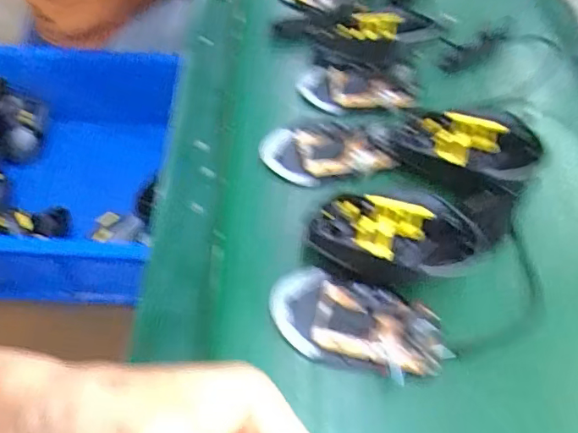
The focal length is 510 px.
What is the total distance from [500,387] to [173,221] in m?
0.258

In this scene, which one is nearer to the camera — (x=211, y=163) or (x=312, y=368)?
(x=312, y=368)

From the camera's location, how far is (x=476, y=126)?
0.428 meters

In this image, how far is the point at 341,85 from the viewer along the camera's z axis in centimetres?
48.7

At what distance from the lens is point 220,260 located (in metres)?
0.375

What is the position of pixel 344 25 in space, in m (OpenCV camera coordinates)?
(0.057, -0.193, 0.520)

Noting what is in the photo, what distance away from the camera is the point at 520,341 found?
13.53 inches

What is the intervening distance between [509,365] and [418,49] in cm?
30.3

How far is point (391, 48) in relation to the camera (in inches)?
18.94

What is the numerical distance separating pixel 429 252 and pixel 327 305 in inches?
3.36

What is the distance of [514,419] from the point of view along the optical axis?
0.327m

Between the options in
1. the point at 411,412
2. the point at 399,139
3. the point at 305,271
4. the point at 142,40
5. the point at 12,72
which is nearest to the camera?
the point at 411,412

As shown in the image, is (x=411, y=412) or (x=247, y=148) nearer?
(x=411, y=412)

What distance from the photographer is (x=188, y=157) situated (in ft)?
1.405

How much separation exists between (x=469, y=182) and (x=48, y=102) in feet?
2.357

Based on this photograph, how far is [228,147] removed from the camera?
0.447 meters

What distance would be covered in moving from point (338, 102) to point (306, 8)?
0.152 metres

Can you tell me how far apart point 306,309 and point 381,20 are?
12.45 inches

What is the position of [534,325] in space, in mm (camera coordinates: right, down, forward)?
(169, 75, 354)

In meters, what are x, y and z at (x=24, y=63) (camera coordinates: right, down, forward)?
(-0.415, -0.241, 0.807)

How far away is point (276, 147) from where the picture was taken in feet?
1.443

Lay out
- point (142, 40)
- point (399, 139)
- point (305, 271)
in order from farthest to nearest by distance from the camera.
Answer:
1. point (142, 40)
2. point (399, 139)
3. point (305, 271)

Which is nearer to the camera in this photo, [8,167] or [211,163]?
[211,163]
